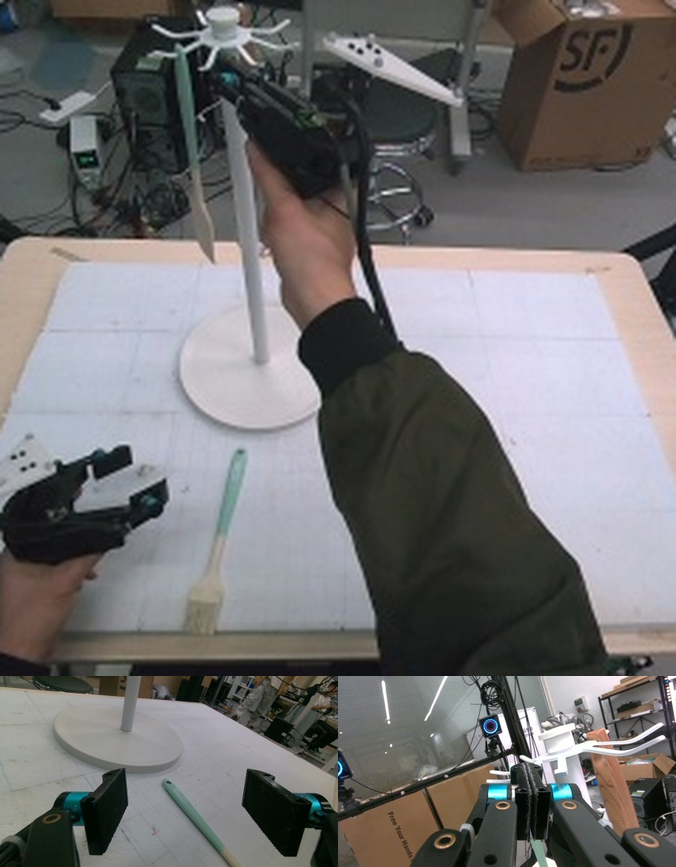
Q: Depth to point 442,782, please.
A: 176 centimeters
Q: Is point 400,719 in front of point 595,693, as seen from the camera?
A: yes
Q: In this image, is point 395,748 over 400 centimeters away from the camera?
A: no
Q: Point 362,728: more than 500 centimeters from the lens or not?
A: no
